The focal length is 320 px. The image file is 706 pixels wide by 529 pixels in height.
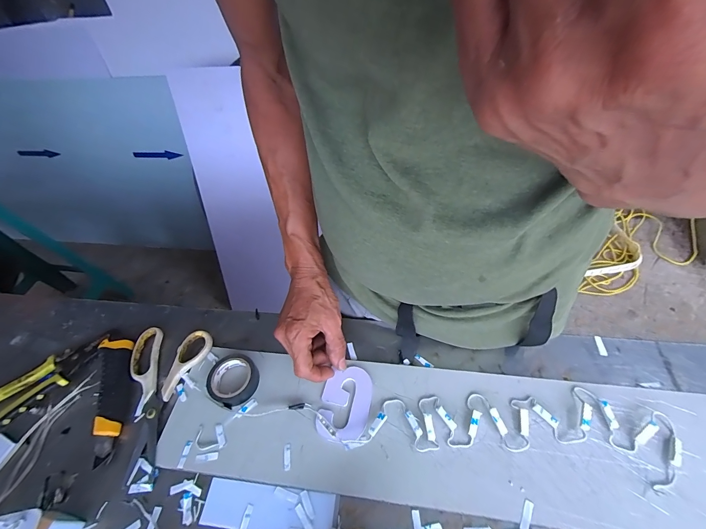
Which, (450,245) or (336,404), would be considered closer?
(450,245)

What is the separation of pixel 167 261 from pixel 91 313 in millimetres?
1207

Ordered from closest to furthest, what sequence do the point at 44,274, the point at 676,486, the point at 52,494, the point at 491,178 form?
the point at 491,178 < the point at 676,486 < the point at 52,494 < the point at 44,274

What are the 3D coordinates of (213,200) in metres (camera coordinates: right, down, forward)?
(-0.490, -0.224, 1.114)

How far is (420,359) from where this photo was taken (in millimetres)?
400

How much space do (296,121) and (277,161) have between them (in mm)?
51

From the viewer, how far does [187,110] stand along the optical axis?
97.6 centimetres

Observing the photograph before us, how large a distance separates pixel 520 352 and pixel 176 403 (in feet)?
1.417

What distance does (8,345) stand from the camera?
460 millimetres

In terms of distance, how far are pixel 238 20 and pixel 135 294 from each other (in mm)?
1445

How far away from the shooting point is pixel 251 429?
1.184 ft

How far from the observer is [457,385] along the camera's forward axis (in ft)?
1.220

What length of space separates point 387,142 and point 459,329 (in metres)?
0.233

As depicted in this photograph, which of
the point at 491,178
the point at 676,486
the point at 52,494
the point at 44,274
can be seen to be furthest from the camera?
the point at 44,274

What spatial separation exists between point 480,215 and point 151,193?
5.553ft

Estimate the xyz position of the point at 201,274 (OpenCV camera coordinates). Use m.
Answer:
(-0.732, 0.049, 1.534)

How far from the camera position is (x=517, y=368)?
38.5 cm

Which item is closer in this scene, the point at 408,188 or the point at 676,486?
the point at 408,188

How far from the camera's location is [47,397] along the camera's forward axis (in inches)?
15.69

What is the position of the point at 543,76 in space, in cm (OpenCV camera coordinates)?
(4.4, -4.4, 7.3)

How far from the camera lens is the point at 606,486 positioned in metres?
0.305

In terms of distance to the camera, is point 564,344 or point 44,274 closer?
point 564,344

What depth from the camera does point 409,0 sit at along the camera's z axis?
14.6 cm
